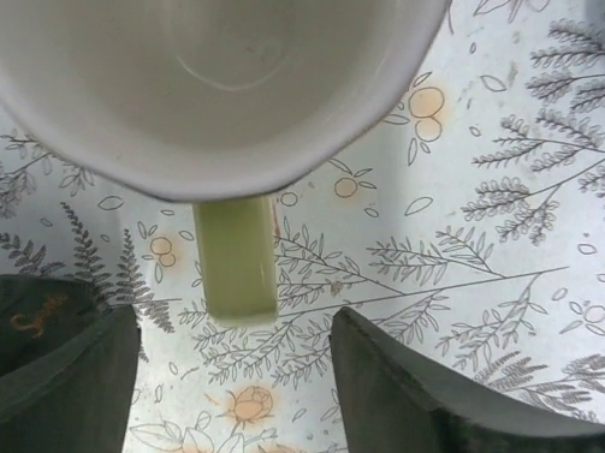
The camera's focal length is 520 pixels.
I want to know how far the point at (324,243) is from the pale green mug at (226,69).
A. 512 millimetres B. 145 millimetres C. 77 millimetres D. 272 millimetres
C. 77 millimetres
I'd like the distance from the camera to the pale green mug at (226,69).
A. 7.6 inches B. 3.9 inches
A. 7.6 inches
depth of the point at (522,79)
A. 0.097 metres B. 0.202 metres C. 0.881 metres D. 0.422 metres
B. 0.202 metres
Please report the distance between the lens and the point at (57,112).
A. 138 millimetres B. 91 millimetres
B. 91 millimetres
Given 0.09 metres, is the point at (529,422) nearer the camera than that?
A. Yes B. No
A. Yes
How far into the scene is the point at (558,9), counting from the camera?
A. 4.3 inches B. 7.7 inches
B. 7.7 inches
